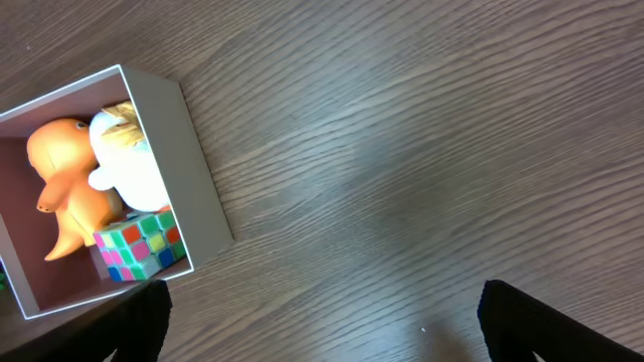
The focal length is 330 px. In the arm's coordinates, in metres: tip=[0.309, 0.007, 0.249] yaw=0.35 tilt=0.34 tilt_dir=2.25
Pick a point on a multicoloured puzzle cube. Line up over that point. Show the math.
Multicoloured puzzle cube: at (139, 242)
Where the gripper would land: (347, 185)
Offset right in the picture ≈ -0.204 m
Offset up in the picture ≈ -0.053 m
Picture right, in the arm's axes = (cos(yaw), sin(yaw)) = (cos(0.35), sin(0.35)) = (0.939, 0.343)
Picture up, in the arm's axes = (-sin(yaw), cos(yaw)) = (-0.343, 0.939)
Move = offset right · picture right + offset up · picture up = -0.204 · (0.939, 0.343) + (-0.053) · (-0.343, 0.939) = (-0.173, -0.120) m
Goal = tip + move = (0.309, 0.007) + (-0.173, -0.120) = (0.136, -0.113) m
Distance to move = √((-0.173)² + (-0.120)²) = 0.211 m
Lined up already (within 0.02 m)? 0.211 ≥ 0.02, so no
